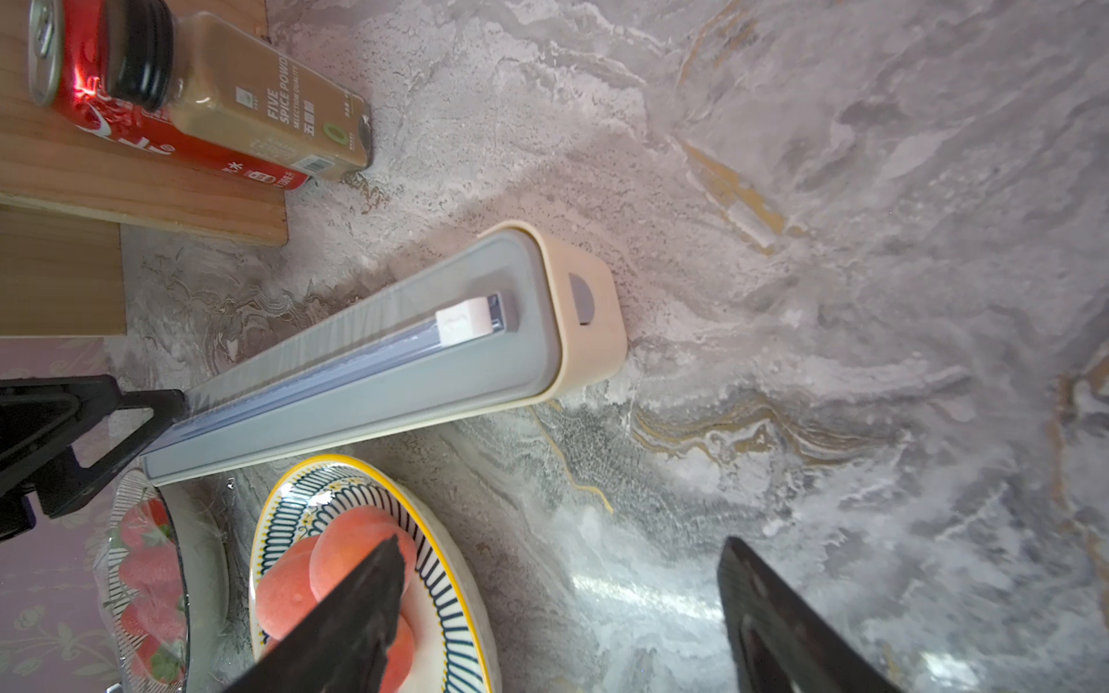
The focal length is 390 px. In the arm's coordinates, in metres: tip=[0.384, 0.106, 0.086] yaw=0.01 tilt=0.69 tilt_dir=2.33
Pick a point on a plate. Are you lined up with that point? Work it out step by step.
Plate: pixel (329, 484)
Spot straight below the gripper: (646, 476)
Offset right in the picture ≈ -0.189 m
Offset up in the picture ≈ -0.030 m
Picture right, in the arm's axes = (cos(yaw), sin(yaw)) = (cos(0.01), sin(0.01)) = (1.000, 0.010)
Picture up, in the arm's axes = (-sin(yaw), cos(yaw)) = (-0.010, 1.000)
Move = offset right · picture right + offset up · picture up = -0.189 · (1.000, 0.010) + (-0.030) · (-0.010, 1.000) = (-0.189, -0.032) m
New position = tip + move = (0.384, 0.106) + (-0.189, -0.032) = (0.195, 0.074) m
Distance to move = √((-0.189)² + (-0.032)²) = 0.192 m
Lined up (within 0.02 m)? 0.192 ≥ 0.02, so no
